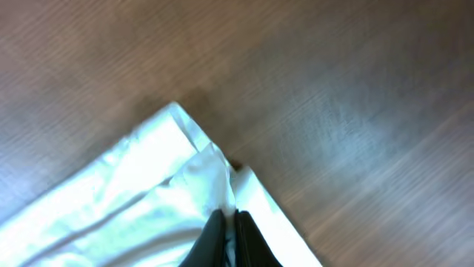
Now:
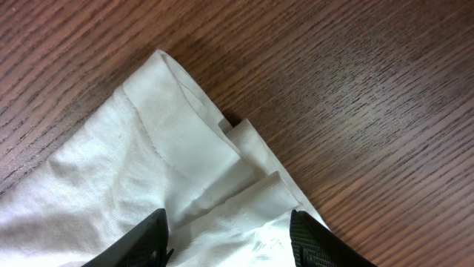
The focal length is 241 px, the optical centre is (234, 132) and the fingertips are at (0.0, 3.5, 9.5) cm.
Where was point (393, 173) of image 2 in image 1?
[364, 205]
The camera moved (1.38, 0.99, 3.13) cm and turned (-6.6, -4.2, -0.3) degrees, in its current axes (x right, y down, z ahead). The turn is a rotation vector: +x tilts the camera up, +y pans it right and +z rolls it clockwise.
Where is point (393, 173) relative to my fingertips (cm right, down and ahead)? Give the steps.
Match in image 1: (364, 205)
Lens distortion: small
With the camera's turn undone = (364, 205) rotated by (6.6, 4.2, 0.3) degrees = (383, 179)
Shift in x = 383 - 393 = -10 px
Pixels from centre = 383 - 234 = 149 px
Depth = (focal length * move right - pixels from centre * move ahead) / shift = (241 * 1.38 - 149 * 3.13) / (-10) = (332.58 - 466.37) / (-10) = -133.79 / (-10) = 13.4 cm
Right of the camera = (x - centre x) * depth / focal length = (393 - 234) * 13.4 / 241 = 8.8 cm
Down from the camera = (y - centre y) * depth / focal length = (173 - 132) * 13.4 / 241 = 2.3 cm
From the fingertips = (right, down, depth) - fingertips = (8.8, 2.3, 13.4) - (0.0, 3.5, 9.5) = (8.8, -1.2, 3.9) cm
Between the fingers? no
